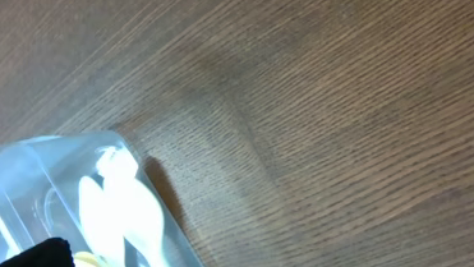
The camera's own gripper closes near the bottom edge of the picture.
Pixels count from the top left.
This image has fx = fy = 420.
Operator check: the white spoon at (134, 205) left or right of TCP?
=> Left.
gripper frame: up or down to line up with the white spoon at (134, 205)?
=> Down.
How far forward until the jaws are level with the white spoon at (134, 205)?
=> 0.141 meters.
